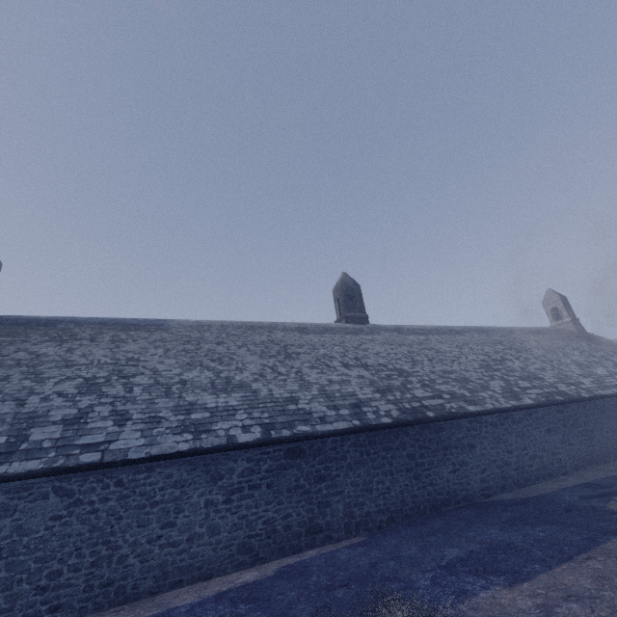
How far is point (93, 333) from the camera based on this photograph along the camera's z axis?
13.0m

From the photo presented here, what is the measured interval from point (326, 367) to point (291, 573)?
7487 mm

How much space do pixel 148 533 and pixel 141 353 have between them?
6.62 meters

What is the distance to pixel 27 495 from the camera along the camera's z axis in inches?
264

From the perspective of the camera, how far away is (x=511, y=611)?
15.3ft

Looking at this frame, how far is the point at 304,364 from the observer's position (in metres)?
13.5

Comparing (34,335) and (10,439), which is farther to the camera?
(34,335)

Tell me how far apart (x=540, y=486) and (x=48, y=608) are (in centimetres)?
1500

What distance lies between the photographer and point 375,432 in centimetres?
1039

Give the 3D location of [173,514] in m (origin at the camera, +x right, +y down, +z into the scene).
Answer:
(-3.29, 5.01, 7.50)

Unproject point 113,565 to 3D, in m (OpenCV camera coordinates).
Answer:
(-4.28, 5.63, 6.77)

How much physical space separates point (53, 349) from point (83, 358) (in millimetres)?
1285

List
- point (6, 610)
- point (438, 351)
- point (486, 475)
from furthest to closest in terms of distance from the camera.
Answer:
point (438, 351), point (486, 475), point (6, 610)

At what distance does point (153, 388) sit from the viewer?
1017 centimetres

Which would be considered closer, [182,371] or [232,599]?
[232,599]

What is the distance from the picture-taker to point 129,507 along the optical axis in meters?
7.25

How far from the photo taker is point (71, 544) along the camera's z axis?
666 cm

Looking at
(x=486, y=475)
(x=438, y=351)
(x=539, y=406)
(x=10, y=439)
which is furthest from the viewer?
(x=438, y=351)

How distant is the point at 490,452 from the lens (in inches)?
465

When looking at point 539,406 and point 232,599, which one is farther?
point 539,406

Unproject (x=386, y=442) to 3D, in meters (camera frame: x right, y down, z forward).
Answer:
(2.61, 4.49, 10.37)

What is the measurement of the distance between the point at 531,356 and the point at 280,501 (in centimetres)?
1881

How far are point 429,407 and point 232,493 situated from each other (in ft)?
25.3
